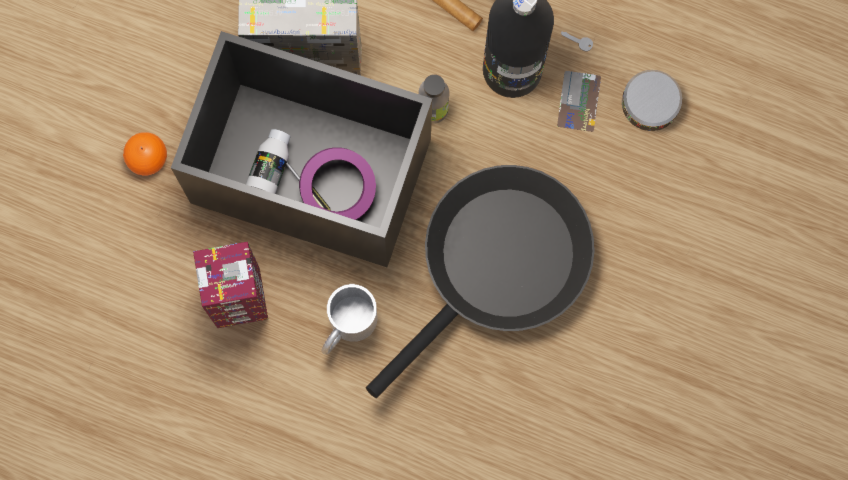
Estimate, in the real 3D scene, the distance from the box near <306, 29> to the mug near <350, 315>. Use a full sentence.
Answer: The vector from the box near <306, 29> to the mug near <350, 315> has a length of 0.42 m.
Quick one: depth of the box near <306, 29>? Use a full sentence.
Answer: The box near <306, 29> lies at roughly 2.49 m from the camera.
Find the depth of the bottle near <437, 96>. Use a full sentence.
Answer: The range from the camera to the bottle near <437, 96> is 2.57 m.
How far does the mug near <350, 315> lie from the point of view of this shot? Use a full sentence.
Answer: The mug near <350, 315> lies at roughly 2.63 m from the camera.
Report the depth value at point <131, 134>. Use a full sentence.
Answer: Seen from the camera, point <131, 134> lies at a depth of 2.68 m.
distance camera point <625, 191>
Use a full sentence.
Answer: Relative to the camera, point <625, 191> sits at a depth of 2.67 m.
